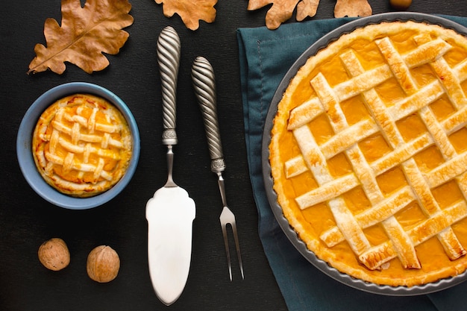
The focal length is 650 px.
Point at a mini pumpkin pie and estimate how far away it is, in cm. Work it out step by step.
Pixel: (82, 145)
Opposite edges: (79, 94), (84, 196)
Span in pixels = √((84 - 79)² + (196 - 94)²) = 102 px
True span ≈ 9.9 cm
Depth = focal length · true span / span in pixels = 650 · 9.9 / 102 = 63.1 cm
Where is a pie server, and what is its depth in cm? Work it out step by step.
Pixel: (171, 196)
Opposite edges: (168, 26), (168, 303)
Span in pixels = 303 - 26 = 277 px
True span ≈ 27.6 cm
Depth = focal length · true span / span in pixels = 650 · 27.6 / 277 = 64.8 cm
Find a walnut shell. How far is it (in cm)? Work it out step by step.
Pixel: (103, 264)
Opposite edges: (100, 282), (106, 245)
Span in pixels = √((106 - 100)² + (282 - 245)²) = 37 px
True span ≈ 3.7 cm
Depth = focal length · true span / span in pixels = 650 · 3.7 / 37 = 65.0 cm
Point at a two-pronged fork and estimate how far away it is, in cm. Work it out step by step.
Pixel: (214, 144)
Opposite edges: (198, 57), (243, 276)
Span in pixels = √((243 - 198)² + (276 - 57)²) = 224 px
True span ≈ 22.2 cm
Depth = focal length · true span / span in pixels = 650 · 22.2 / 224 = 64.4 cm
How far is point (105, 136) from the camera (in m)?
0.624
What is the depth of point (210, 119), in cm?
64.4
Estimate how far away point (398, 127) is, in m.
0.595
